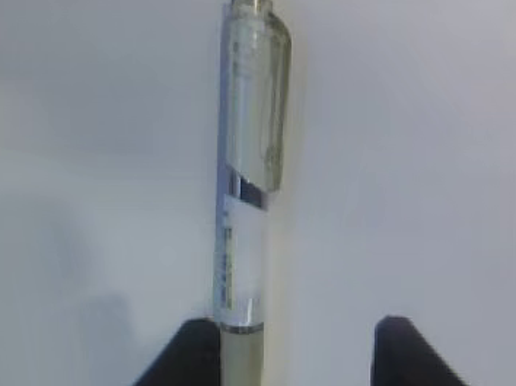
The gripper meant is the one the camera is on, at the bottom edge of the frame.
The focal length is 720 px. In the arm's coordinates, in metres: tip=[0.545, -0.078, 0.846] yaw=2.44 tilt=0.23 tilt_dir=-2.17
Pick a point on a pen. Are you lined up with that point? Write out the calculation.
Pen: at (244, 236)
Where the gripper would land: (301, 264)
Gap right in the picture: about -0.014 m
Gap up in the picture: about 0.009 m
Picture right, in the arm's axes = (cos(yaw), sin(yaw)) = (cos(2.44), sin(2.44)) = (-0.764, 0.645)
Picture up, in the arm's axes = (-sin(yaw), cos(yaw)) = (-0.645, -0.764)
Move = gap right * picture right + gap up * picture up = -0.014 * (-0.764, 0.645) + 0.009 * (-0.645, -0.764) = (0.005, -0.016) m
Target = tip + move = (0.545, -0.078) + (0.005, -0.016) = (0.550, -0.094) m
Length of the move = sqrt(0.005^2 + (-0.016)^2) = 0.017 m
Lined up (within 0.02 m)? 0.017 < 0.02, so yes
